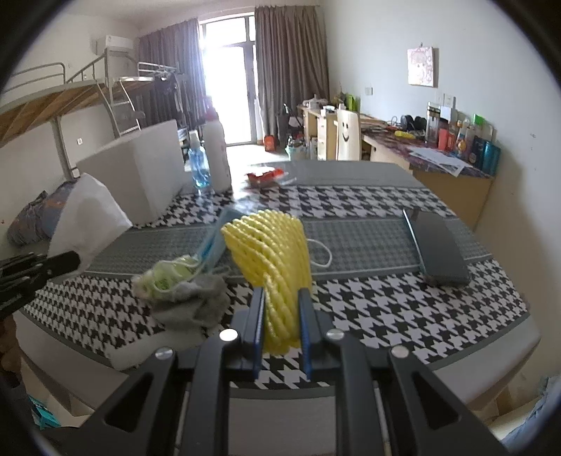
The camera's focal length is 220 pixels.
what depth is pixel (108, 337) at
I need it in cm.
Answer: Roughly 17.0 centimeters.
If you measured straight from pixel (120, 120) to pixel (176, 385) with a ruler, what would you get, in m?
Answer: Roughly 2.387 meters.
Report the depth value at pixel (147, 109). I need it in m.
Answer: Roughly 2.873 meters.
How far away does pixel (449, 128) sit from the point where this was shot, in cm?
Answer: Roughly 76.3 centimeters.
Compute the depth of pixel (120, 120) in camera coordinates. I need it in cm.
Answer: Roughly 141.7 centimeters.
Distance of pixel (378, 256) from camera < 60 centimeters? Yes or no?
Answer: Yes.
